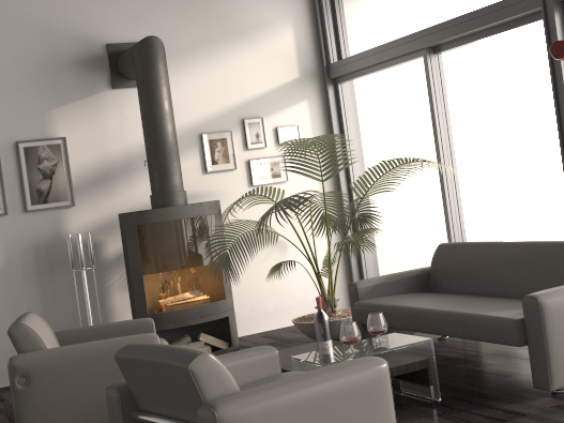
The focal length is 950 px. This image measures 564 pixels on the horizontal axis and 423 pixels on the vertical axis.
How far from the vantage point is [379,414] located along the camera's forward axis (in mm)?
3790

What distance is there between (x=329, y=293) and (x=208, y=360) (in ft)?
14.0

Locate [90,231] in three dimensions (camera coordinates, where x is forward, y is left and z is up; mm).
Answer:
(7646, 1517, -159)

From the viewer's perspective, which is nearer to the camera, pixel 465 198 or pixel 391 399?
pixel 391 399

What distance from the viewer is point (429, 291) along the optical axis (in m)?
6.86

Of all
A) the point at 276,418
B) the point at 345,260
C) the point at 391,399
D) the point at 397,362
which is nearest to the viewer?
the point at 276,418

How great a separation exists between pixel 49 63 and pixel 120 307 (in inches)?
83.1

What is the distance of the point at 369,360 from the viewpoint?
151 inches

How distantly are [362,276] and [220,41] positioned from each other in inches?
100

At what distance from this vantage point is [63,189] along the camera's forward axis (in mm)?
7915

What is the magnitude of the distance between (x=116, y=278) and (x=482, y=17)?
3.71 metres

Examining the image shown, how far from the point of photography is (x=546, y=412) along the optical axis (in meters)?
4.63

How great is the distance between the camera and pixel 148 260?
7512 mm

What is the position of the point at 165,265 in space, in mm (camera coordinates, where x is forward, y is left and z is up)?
(7528, 911, -418)

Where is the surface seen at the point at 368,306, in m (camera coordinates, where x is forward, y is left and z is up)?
(6.40, -0.59, -0.64)

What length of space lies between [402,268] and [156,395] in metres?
5.66

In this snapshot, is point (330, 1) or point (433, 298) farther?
point (330, 1)

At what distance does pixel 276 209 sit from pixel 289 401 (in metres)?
3.59

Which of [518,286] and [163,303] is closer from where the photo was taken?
[518,286]

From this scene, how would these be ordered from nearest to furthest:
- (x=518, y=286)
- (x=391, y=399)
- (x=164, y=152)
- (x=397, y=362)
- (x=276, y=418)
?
1. (x=276, y=418)
2. (x=391, y=399)
3. (x=397, y=362)
4. (x=518, y=286)
5. (x=164, y=152)

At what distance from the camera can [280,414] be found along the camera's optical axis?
353 centimetres

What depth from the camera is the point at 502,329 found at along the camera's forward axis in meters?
5.08

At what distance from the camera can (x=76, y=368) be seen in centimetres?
540
